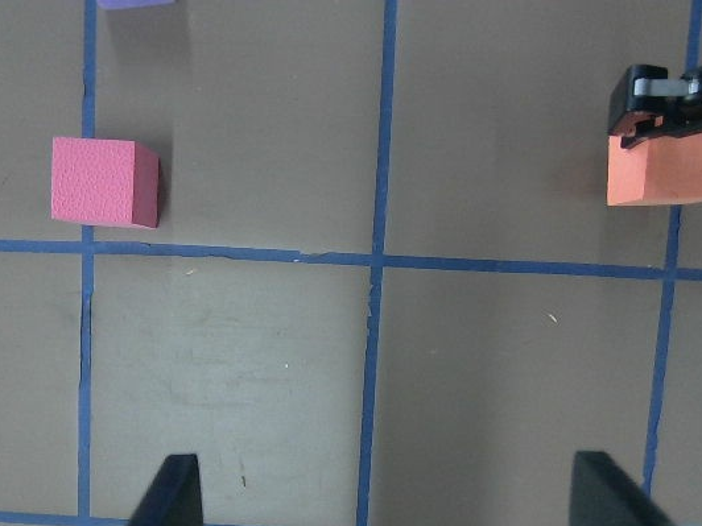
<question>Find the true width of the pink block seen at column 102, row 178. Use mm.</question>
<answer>77</answer>
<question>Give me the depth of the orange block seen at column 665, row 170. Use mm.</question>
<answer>428</answer>
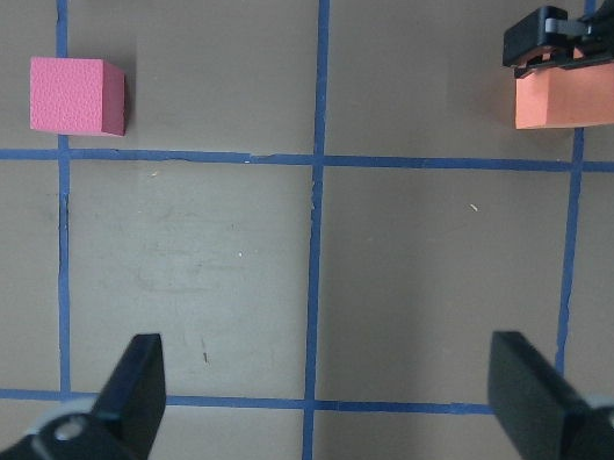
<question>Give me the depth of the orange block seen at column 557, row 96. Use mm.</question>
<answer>440</answer>
